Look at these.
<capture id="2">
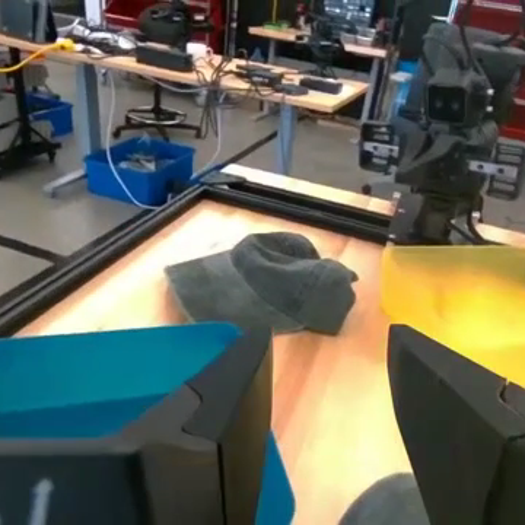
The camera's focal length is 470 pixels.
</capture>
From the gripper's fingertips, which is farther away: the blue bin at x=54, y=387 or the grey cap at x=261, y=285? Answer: the grey cap
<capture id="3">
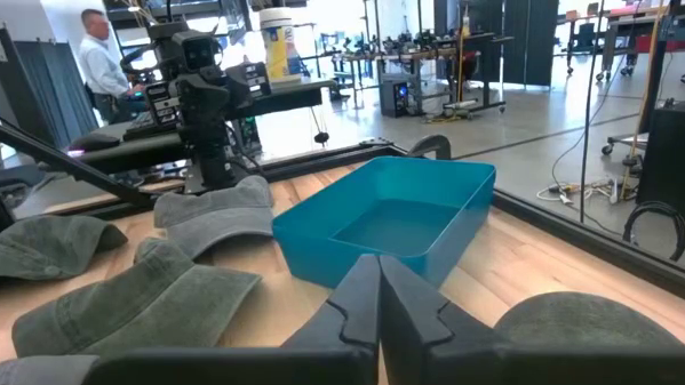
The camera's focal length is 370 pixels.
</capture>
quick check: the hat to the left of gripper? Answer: yes
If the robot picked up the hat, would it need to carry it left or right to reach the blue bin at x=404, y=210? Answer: right
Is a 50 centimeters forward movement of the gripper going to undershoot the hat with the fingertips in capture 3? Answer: no
